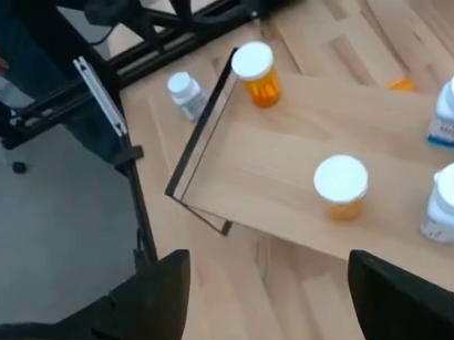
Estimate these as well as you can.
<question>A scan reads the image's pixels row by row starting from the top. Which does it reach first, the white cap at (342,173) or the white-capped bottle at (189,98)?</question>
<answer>the white-capped bottle</answer>
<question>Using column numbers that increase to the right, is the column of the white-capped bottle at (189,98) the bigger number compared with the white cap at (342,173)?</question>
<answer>no</answer>
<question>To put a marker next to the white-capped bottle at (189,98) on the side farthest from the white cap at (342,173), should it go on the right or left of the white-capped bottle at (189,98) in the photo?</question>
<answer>left</answer>
